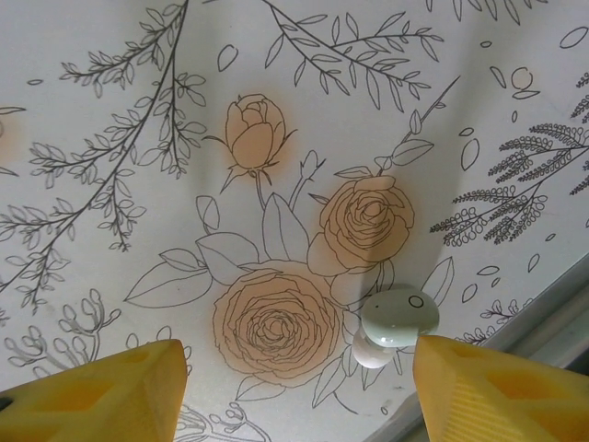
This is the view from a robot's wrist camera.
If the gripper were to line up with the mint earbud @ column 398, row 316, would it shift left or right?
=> right
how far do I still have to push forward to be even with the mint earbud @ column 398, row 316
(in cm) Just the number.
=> 0.6
